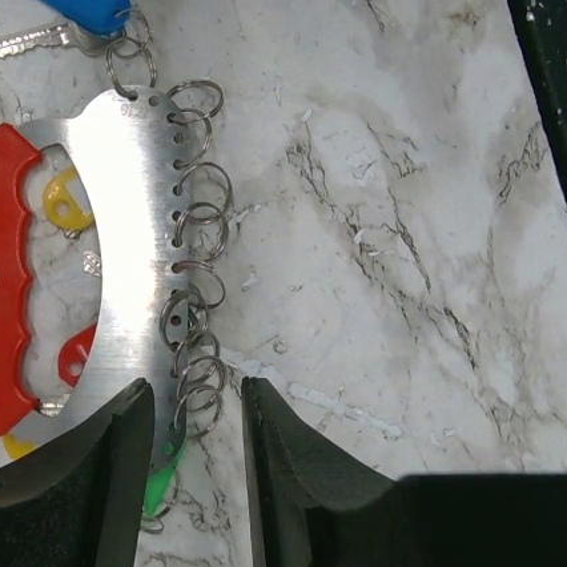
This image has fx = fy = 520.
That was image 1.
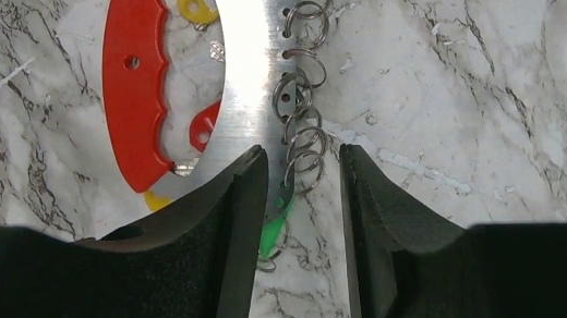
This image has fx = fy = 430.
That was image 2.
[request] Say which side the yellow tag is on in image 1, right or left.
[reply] left
